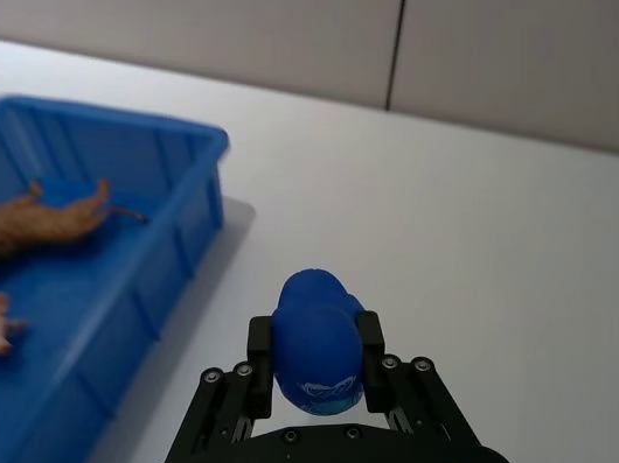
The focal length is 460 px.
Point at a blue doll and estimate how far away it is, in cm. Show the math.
Pixel: (317, 345)
Edges: (272, 342), (362, 342)
Apparent size = 362 - 272 = 90 px
Physical size ≈ 3.1 cm
Distance from the camera = focal length · physical size / apparent size = 460 · 3.1 / 90 = 15.8 cm
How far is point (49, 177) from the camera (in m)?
0.356
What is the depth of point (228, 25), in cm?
44.6
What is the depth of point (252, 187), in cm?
36.4
